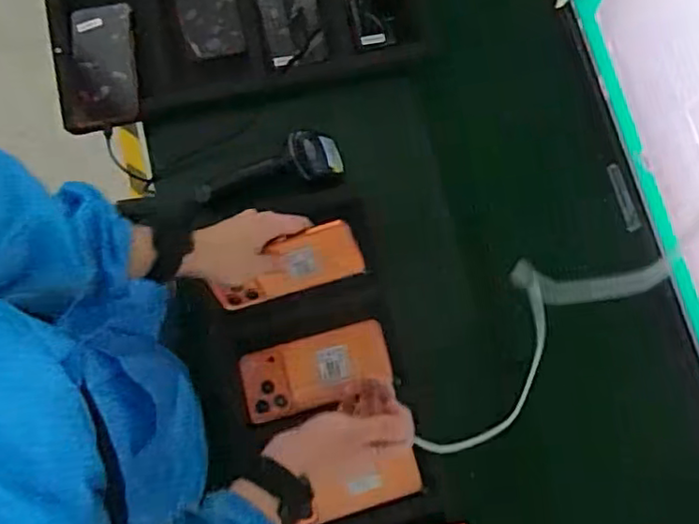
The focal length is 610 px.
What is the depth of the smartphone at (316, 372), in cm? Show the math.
Edge pixels: (243, 393), (388, 351)
Actual size across the view ≈ 16.9 cm
Apparent size = √((388 - 243)² + (393 - 351)²) = 151 px
Depth = focal length · actual size / apparent size = 610 · 16.9 / 151 = 68.3 cm
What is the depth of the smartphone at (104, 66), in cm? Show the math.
Edge pixels: (98, 6), (110, 127)
Actual size across the view ≈ 15.2 cm
Apparent size = √((110 - 98)² + (127 - 6)²) = 122 px
Depth = focal length · actual size / apparent size = 610 · 15.2 / 122 = 76.0 cm
